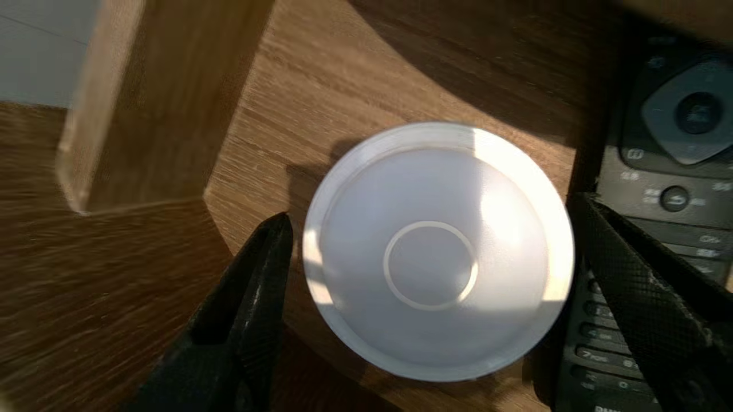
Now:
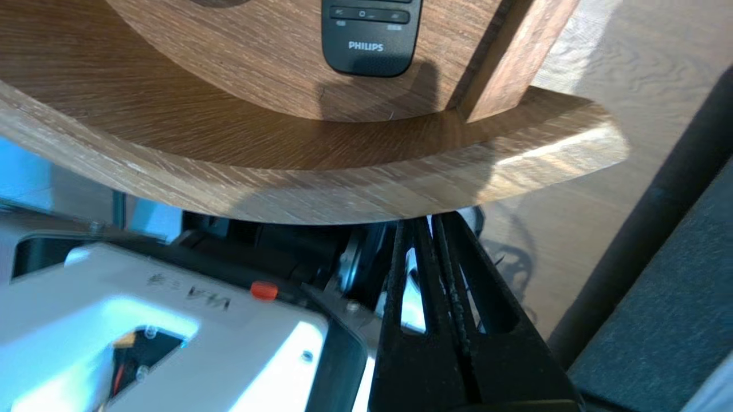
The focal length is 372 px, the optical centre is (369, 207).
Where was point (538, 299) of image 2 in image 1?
out of view
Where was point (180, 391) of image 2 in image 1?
out of view
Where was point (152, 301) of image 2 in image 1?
out of view
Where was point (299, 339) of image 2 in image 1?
out of view
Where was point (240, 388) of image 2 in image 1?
out of view
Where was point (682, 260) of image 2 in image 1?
out of view
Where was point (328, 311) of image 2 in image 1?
out of view
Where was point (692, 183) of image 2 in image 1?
out of view
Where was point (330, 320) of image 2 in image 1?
out of view
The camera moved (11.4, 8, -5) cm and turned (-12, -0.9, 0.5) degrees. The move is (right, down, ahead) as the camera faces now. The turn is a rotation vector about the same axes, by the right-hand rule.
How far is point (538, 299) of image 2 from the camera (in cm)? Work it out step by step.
Match in image 1: out of view, so can't triangulate
Depth ≈ 82.2 cm
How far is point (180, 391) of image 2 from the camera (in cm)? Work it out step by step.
Match in image 1: out of view, so can't triangulate
Depth ≈ 16.8 cm
